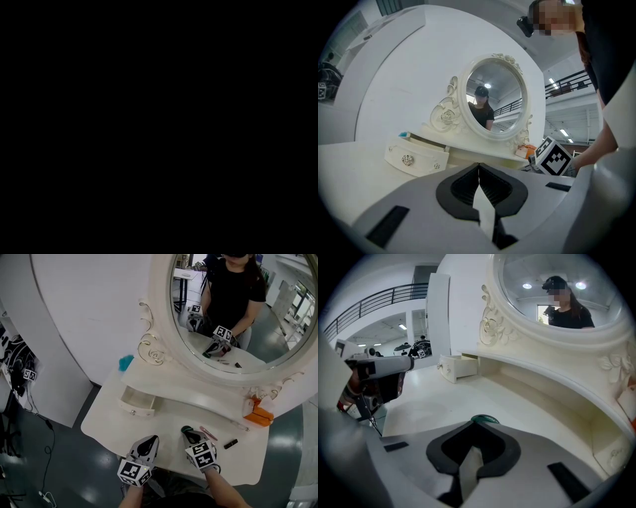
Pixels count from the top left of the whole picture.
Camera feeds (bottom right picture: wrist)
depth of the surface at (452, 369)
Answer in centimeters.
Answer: 21.6 cm.
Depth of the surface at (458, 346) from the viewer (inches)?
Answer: 28.1 in.
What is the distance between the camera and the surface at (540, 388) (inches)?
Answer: 7.5 in.
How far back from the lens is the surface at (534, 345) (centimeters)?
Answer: 17.3 cm.
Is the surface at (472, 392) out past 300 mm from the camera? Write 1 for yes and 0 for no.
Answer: 0
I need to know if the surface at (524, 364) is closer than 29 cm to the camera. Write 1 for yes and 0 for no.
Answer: 1
